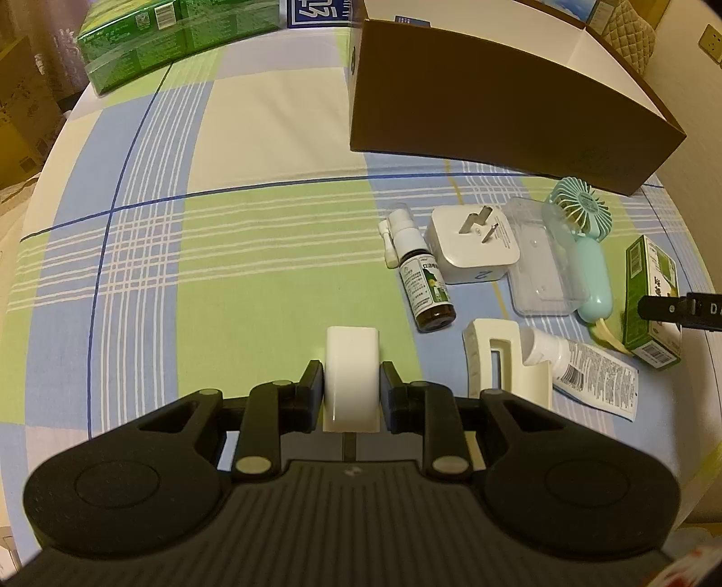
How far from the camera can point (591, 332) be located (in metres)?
0.215

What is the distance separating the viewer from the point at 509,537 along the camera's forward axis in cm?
3.9

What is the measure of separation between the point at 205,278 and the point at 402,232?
134mm

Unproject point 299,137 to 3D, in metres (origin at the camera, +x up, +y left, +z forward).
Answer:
(0.128, 0.046, 0.266)

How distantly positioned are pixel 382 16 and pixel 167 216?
1.178 feet

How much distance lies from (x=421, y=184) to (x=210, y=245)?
16.8 centimetres

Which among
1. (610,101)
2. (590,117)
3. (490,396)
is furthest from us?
(590,117)

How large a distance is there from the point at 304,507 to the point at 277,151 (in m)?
0.264

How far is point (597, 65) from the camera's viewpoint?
0.959ft

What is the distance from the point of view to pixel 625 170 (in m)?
0.252

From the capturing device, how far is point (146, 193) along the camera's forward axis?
231mm

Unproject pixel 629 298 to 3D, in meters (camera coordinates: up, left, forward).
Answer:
(-0.009, -0.232, 0.212)

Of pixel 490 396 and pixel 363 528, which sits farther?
pixel 490 396

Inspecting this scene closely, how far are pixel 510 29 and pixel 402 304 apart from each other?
1.384 feet

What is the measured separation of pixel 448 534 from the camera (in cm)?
4.2

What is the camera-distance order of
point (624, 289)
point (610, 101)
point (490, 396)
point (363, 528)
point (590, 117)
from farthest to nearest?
point (624, 289) > point (590, 117) > point (610, 101) > point (490, 396) > point (363, 528)

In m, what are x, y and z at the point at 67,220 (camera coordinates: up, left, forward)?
(0.060, 0.255, 0.215)

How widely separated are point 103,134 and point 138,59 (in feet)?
0.379

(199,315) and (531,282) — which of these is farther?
(531,282)

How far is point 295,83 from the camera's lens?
30.1cm

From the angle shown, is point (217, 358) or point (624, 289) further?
point (624, 289)

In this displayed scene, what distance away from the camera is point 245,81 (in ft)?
0.980

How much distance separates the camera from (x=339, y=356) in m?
0.142
